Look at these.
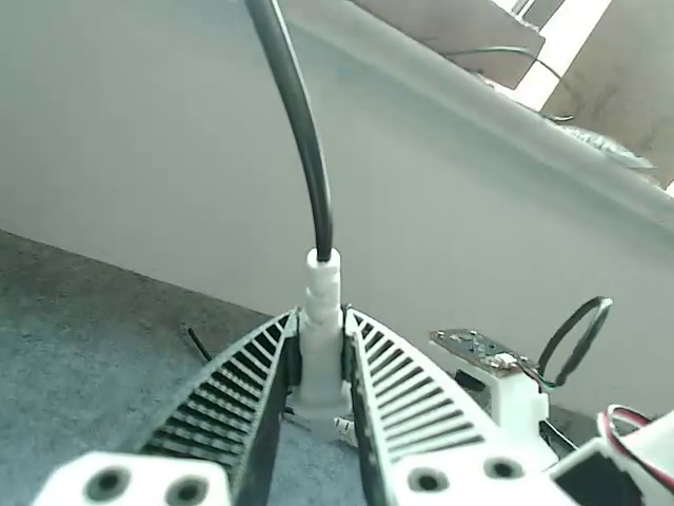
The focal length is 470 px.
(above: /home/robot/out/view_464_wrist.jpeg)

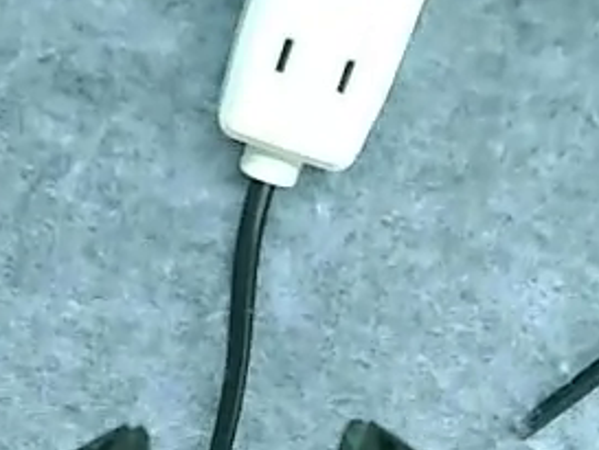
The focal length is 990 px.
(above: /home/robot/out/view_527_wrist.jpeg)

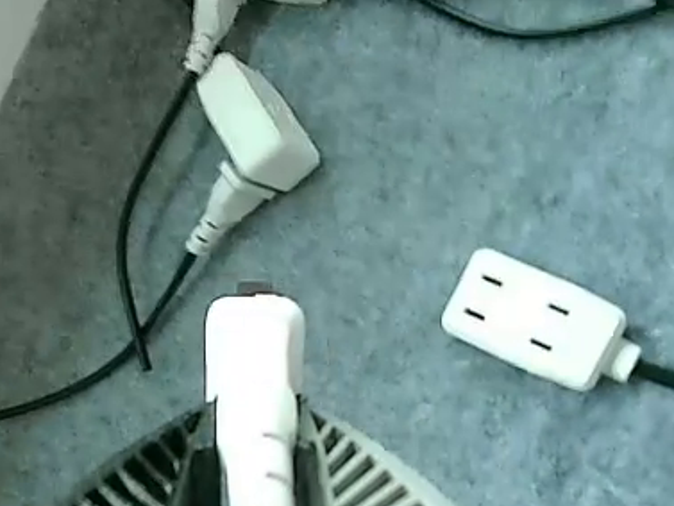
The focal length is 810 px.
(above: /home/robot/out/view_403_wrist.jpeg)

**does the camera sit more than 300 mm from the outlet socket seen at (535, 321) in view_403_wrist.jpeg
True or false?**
False

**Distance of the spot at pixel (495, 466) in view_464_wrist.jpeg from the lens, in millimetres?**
It's about 78 mm away.

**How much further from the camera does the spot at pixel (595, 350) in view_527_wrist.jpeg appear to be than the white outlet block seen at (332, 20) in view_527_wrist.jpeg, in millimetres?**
By about 42 mm.

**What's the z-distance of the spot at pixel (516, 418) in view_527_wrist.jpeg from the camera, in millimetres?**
Roughly 227 mm.

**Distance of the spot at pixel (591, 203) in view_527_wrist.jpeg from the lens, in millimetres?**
It's about 216 mm away.

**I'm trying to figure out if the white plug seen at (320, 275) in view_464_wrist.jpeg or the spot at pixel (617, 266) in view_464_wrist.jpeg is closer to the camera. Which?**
That's the white plug seen at (320, 275) in view_464_wrist.jpeg.

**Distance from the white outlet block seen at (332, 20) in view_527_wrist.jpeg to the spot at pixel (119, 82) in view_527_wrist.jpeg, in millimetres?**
The distance is about 47 mm.

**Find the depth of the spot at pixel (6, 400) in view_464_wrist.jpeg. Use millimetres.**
That's 248 mm.

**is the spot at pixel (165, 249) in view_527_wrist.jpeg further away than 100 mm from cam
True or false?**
True

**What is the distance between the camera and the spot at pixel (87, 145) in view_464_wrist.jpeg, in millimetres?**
Estimated at 370 mm.

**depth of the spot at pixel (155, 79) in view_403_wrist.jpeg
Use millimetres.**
About 344 mm from the camera.

